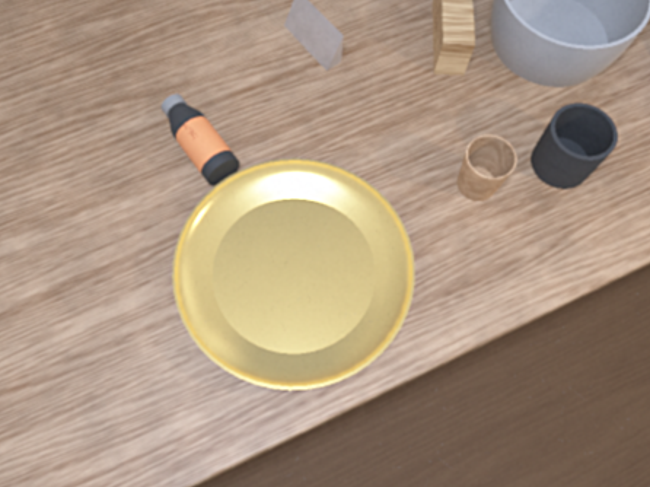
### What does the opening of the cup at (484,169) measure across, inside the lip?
5.3 cm

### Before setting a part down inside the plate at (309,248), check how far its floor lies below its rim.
2.2 cm

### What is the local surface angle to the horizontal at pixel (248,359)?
21°

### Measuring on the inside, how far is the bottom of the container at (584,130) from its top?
6.9 cm

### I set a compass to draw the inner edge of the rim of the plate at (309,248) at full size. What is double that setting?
26.2 cm

